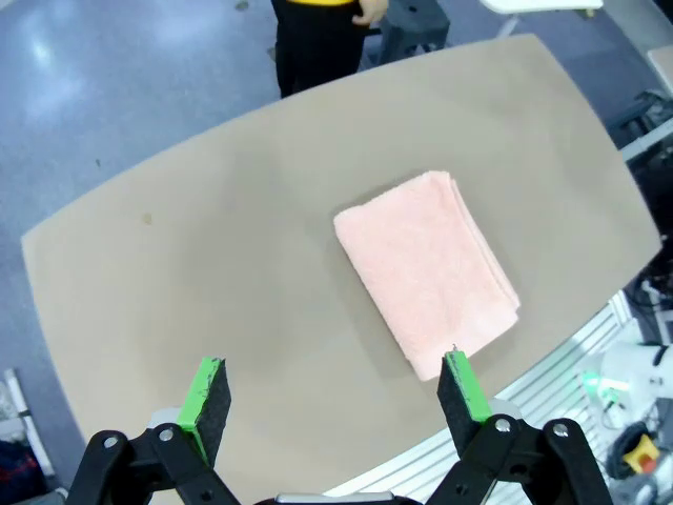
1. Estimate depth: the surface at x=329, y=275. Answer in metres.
About 0.566 metres.
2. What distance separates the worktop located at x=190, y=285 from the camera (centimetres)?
Its depth is about 54.1 centimetres.
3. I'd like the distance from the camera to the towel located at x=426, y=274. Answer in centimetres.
51.8 centimetres from the camera.
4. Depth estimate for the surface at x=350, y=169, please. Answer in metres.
Close to 0.604 metres.
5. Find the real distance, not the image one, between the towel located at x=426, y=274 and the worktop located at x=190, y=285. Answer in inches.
I get 13.5 inches.
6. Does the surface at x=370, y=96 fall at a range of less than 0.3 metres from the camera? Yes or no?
no
